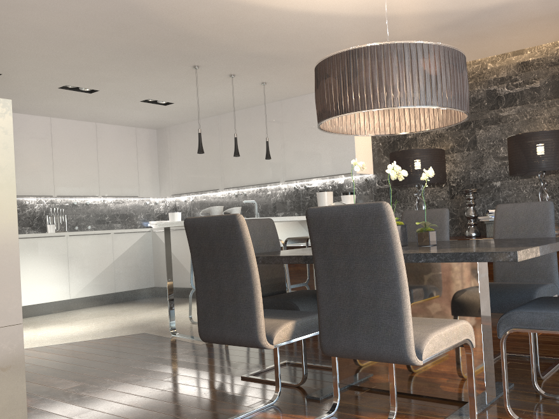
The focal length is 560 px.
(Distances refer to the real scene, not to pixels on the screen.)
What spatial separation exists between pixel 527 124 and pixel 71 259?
5.74 meters

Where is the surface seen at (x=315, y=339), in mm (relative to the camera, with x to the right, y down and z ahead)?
(286, 1026, 4420)

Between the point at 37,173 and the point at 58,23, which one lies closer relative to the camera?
the point at 58,23

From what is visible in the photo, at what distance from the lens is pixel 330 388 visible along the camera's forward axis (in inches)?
119

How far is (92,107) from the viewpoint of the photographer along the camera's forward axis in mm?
7224

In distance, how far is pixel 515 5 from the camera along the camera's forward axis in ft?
13.5

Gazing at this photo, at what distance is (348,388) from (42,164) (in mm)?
5911

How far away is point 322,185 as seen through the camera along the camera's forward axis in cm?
713

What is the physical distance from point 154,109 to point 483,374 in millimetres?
5899

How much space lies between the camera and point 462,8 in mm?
4169

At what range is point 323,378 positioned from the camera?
128 inches

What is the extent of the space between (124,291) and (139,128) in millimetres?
2407

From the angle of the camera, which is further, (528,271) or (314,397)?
(528,271)

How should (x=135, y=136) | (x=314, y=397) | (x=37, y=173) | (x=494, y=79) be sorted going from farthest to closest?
(x=135, y=136)
(x=37, y=173)
(x=494, y=79)
(x=314, y=397)

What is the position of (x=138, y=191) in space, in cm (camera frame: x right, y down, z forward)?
(-205, -27, 860)

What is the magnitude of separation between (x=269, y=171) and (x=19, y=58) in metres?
3.06

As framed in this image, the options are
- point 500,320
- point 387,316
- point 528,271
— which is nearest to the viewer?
point 387,316

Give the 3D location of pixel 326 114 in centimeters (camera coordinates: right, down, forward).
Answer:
(23, -47, 275)

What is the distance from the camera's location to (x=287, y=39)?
4.82 m

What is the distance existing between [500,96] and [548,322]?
3.94 meters

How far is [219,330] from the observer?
246cm

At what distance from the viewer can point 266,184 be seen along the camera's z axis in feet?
24.3

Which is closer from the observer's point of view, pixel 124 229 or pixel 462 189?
pixel 462 189
